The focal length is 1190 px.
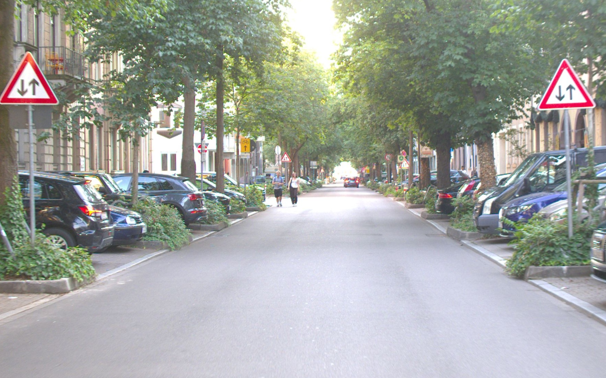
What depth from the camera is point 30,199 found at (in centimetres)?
1740

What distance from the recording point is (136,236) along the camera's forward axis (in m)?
23.7

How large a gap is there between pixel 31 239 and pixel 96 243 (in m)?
2.90

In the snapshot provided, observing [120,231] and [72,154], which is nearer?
[120,231]

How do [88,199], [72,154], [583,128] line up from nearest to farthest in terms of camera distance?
[88,199]
[72,154]
[583,128]

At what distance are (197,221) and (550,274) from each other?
1668 cm

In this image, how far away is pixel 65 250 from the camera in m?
17.2

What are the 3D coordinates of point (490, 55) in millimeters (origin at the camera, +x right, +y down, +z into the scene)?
(4901, -3457, 30948)

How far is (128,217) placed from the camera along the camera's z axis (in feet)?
77.6

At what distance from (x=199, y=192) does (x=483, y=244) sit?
933 centimetres

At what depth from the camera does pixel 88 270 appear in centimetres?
1732

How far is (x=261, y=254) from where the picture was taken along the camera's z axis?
24042 mm

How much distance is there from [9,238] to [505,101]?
16.1m

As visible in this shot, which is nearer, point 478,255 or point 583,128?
point 478,255

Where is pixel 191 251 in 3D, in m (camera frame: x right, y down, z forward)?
(-2.40, 1.34, 25.47)

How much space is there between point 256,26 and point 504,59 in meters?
7.55

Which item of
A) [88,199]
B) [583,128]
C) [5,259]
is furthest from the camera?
[583,128]

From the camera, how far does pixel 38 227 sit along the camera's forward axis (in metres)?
17.9

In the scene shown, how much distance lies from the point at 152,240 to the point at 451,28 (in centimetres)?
957

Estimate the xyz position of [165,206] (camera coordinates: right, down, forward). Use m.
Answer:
(-3.30, 0.42, 28.43)

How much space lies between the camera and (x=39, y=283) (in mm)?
16067

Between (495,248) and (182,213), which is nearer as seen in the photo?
(495,248)

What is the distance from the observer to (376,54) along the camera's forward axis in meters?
51.0
